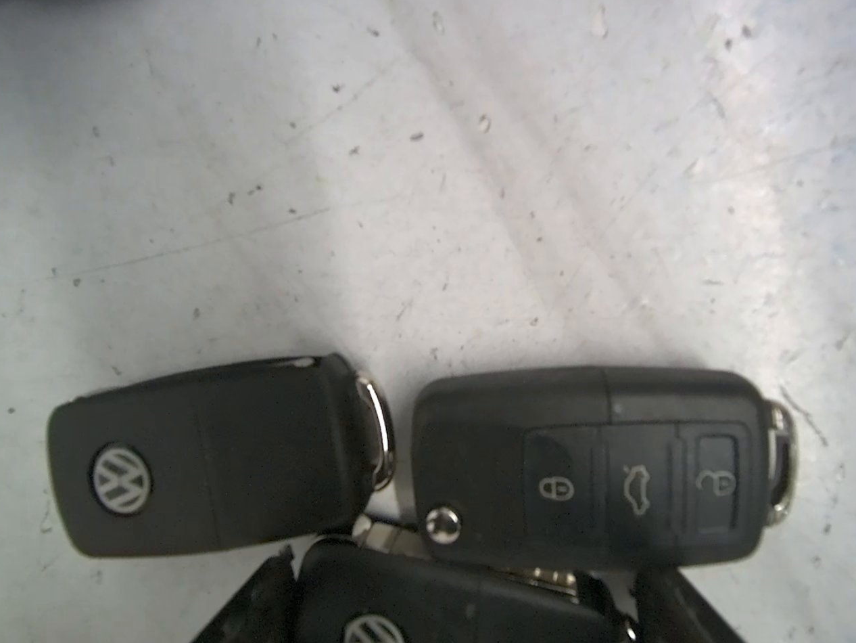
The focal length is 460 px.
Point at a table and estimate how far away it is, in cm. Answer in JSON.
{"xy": [489, 116], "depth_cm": 8.8}
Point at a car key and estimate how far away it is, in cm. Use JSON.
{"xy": [454, 639], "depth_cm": 8.1}
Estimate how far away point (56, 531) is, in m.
0.106
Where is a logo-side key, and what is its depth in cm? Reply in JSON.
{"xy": [208, 470], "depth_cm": 8.3}
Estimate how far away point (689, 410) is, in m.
0.075
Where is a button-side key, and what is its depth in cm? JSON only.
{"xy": [593, 470], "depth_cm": 7.7}
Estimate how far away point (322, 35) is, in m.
0.089
